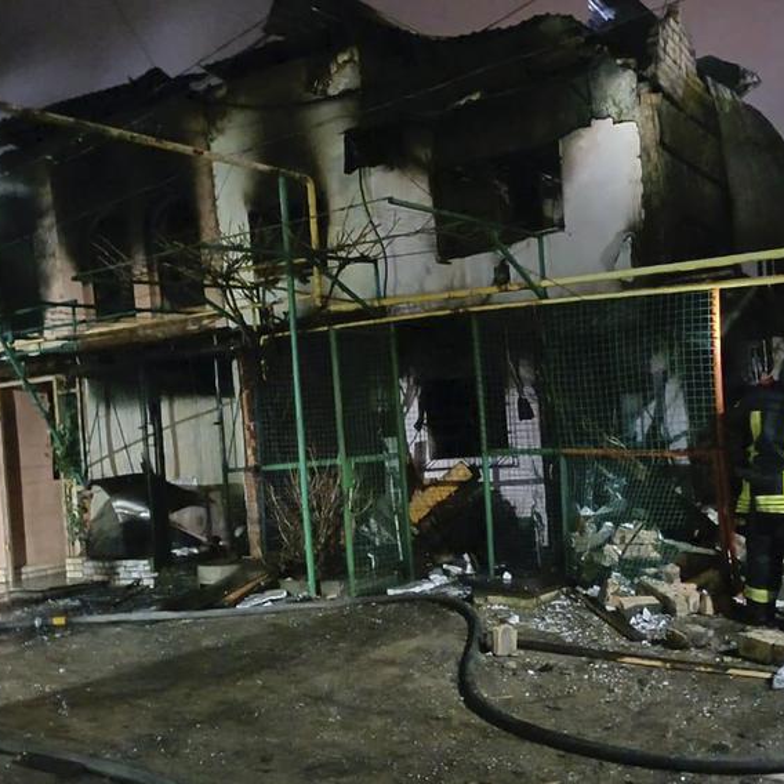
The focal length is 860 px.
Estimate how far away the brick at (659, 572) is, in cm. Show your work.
Opposite edges: (642, 570), (681, 577)
Real span ≈ 32.3 cm
Apparent span = √((681 - 642)² + (577 - 570)²) = 40 px
Depth = focal length · real span / apparent span = 860 · 32.3 / 40 = 694.4 cm
